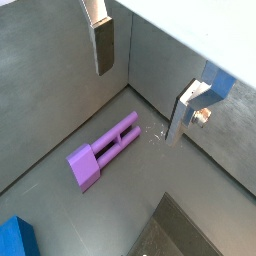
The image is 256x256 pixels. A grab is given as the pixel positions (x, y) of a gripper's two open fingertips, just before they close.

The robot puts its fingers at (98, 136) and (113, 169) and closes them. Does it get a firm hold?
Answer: Yes

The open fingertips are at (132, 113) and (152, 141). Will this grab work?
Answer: No

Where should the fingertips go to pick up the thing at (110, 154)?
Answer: [[96, 134], [113, 168]]

